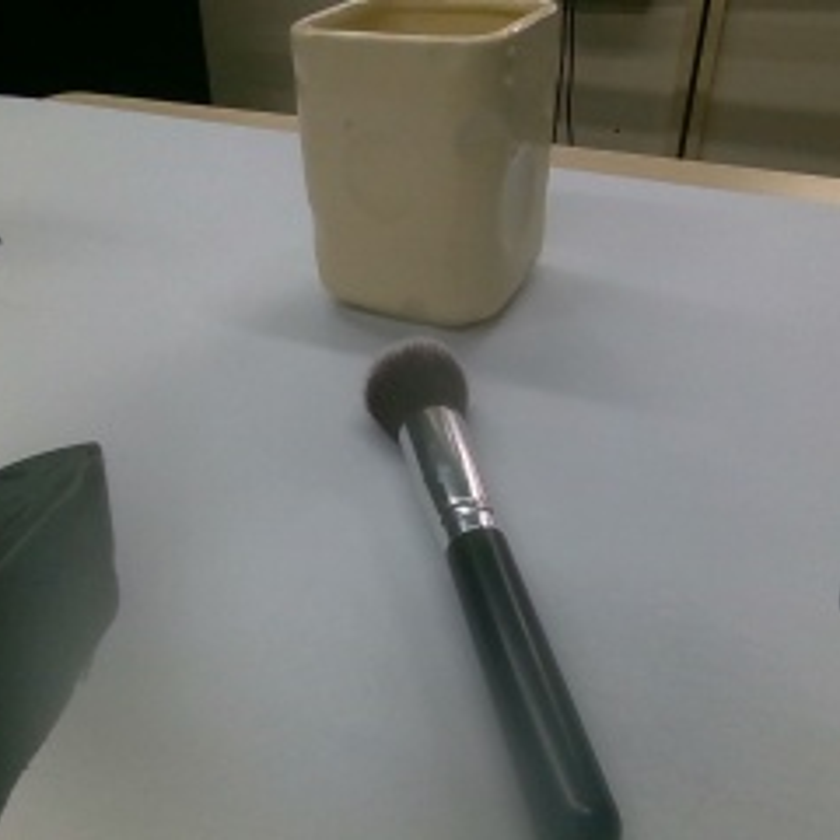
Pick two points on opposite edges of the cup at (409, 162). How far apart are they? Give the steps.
True size ≈ 9.3 cm
Edge pixels: (306, 162), (547, 162)
Size in pixels = 547 − 306 = 241 px
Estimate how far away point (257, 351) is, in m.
0.299
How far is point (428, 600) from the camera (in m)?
0.199
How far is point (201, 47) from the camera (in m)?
1.376
